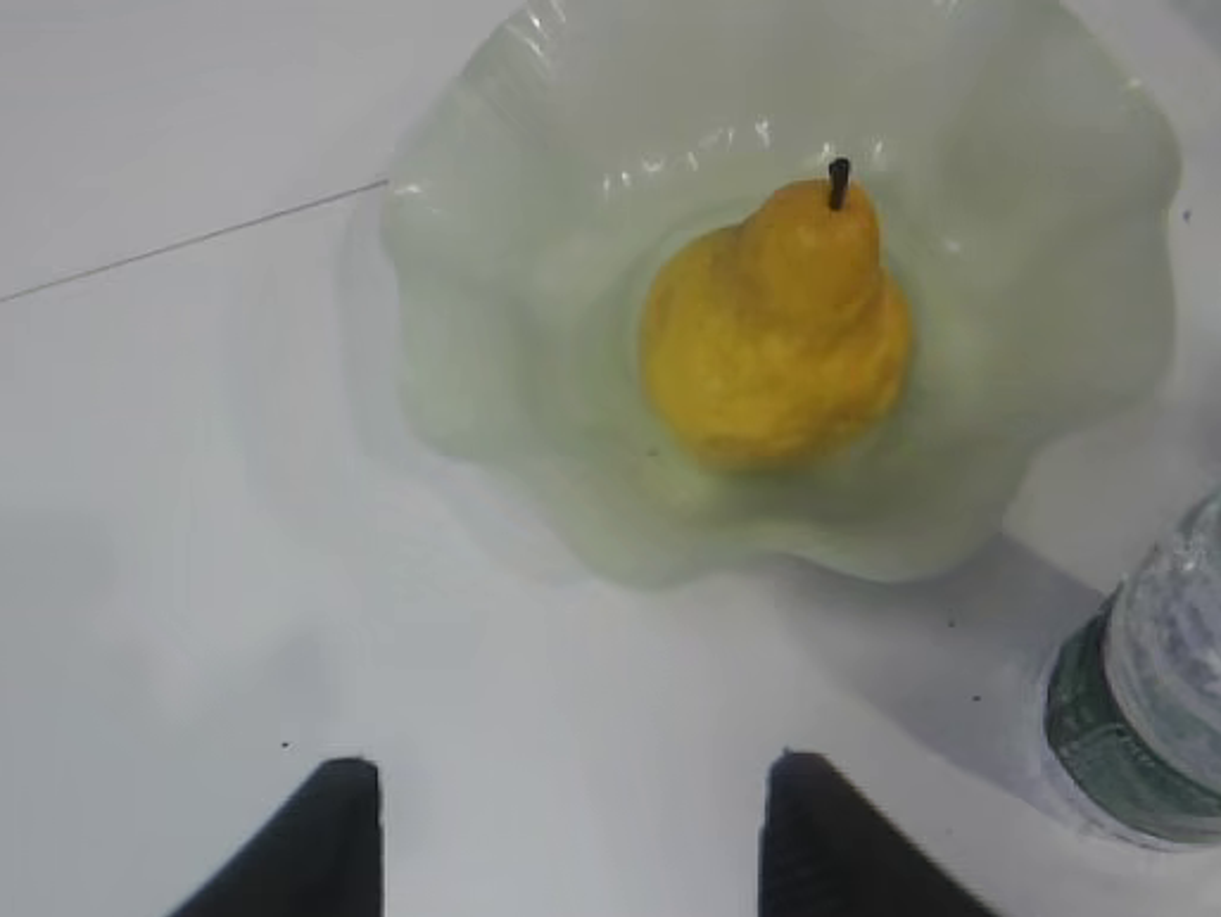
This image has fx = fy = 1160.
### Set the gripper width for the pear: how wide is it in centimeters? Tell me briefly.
The true width of the pear is 7.2 centimeters.

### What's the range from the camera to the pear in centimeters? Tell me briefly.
The estimated depth of the pear from the camera is 30.0 centimeters.

